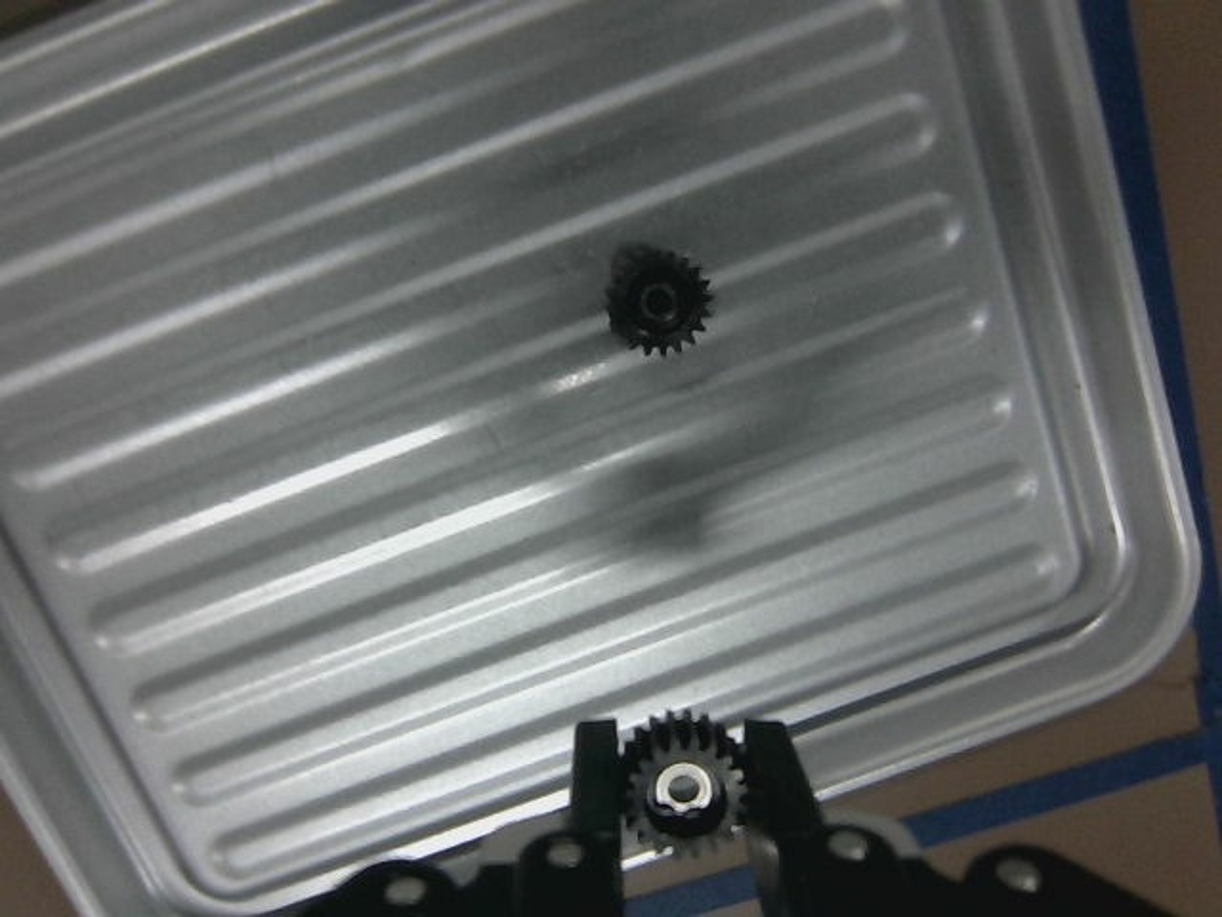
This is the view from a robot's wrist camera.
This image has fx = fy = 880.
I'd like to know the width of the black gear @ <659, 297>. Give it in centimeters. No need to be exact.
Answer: 2 centimeters
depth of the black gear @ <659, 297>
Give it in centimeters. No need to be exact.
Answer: 17 centimeters.
